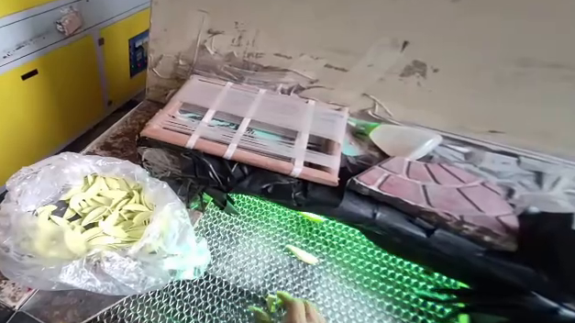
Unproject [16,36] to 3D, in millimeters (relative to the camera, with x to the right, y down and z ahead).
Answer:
(-820, -552, 677)

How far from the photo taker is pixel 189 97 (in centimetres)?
50.4

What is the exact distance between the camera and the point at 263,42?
53.9 centimetres

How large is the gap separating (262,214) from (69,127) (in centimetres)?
119.0

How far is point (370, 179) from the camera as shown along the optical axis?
1.653 feet

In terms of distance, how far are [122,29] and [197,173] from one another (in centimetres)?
128.2

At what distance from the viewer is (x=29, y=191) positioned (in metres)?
0.341

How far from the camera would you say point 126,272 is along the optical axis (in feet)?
1.078

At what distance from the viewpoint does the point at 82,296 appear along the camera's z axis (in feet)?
1.114

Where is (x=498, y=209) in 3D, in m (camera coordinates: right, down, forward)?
(0.245, 0.084, 0.537)

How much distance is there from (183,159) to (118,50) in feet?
4.227

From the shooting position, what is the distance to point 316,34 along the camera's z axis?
52.5cm

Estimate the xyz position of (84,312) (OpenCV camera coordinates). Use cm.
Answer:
(-26.6, 28.8, 33.0)

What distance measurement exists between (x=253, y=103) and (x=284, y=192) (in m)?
0.222

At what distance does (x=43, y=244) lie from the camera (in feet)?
1.071

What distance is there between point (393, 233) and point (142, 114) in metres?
0.564

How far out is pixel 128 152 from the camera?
1.770 ft

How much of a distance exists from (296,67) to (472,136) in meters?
0.321
